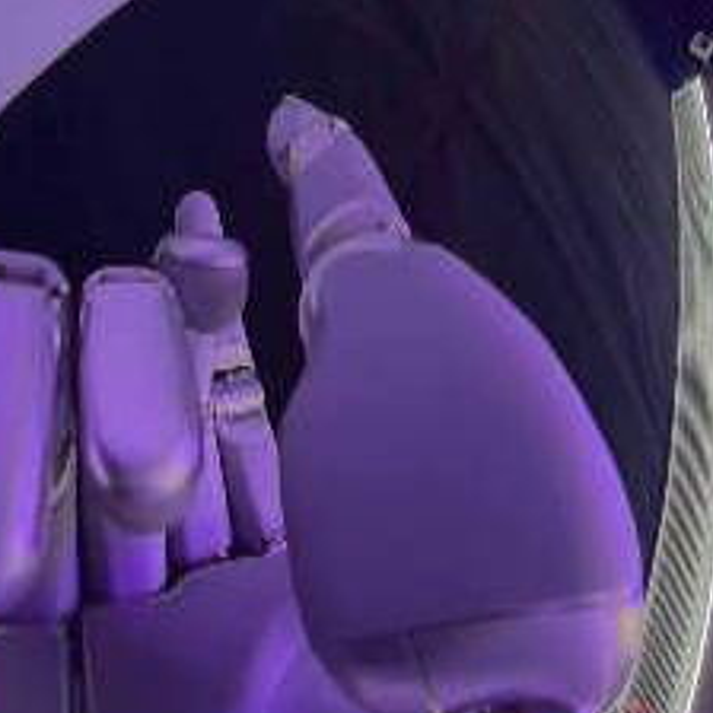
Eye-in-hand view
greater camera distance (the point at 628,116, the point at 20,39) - the point at 628,116
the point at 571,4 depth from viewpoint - 1.41 meters
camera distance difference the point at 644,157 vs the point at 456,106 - 0.60 meters
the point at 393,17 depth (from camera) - 0.82 meters
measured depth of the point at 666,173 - 1.62 meters
